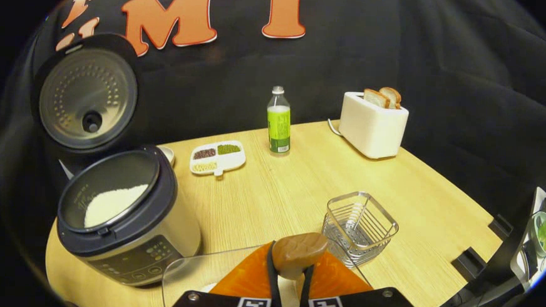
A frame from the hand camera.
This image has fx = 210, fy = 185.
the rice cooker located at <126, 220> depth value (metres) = 0.170
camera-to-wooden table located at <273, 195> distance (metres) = 0.427
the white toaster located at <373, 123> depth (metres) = 0.469
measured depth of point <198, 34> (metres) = 0.531
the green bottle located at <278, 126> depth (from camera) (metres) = 0.528
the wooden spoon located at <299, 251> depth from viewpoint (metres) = 0.103
